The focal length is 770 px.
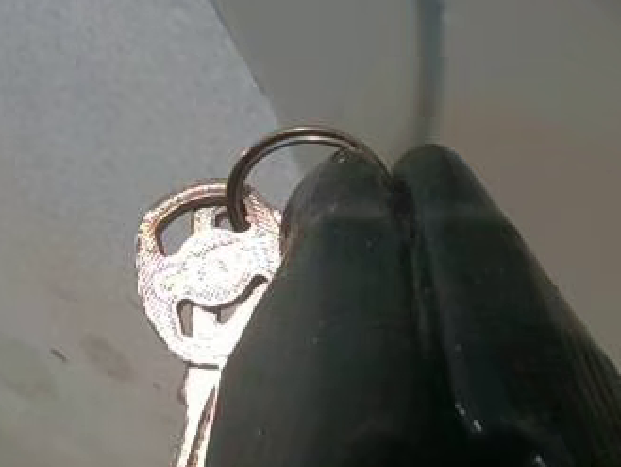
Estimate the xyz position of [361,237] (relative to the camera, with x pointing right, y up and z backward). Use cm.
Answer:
(0.5, 0.0, -7.5)

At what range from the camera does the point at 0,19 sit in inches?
7.09

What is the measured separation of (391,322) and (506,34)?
59mm

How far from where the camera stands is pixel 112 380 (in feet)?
0.996

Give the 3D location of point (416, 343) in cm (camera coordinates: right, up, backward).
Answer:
(0.9, -0.9, -6.6)

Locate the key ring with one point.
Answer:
[297, 150]

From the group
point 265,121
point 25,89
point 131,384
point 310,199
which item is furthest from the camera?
point 131,384

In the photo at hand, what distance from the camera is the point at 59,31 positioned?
171 millimetres

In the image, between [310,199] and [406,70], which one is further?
[406,70]

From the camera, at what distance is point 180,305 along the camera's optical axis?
0.345ft

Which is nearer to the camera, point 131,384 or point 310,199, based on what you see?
point 310,199

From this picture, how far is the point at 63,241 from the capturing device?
0.800 feet

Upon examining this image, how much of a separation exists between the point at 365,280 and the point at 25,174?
0.184 m

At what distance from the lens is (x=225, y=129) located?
0.162 m

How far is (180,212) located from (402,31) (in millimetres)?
44

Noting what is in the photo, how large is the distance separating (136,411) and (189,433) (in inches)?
9.52

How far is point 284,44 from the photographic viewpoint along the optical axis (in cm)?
13.2

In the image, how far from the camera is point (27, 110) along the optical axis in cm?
20.2
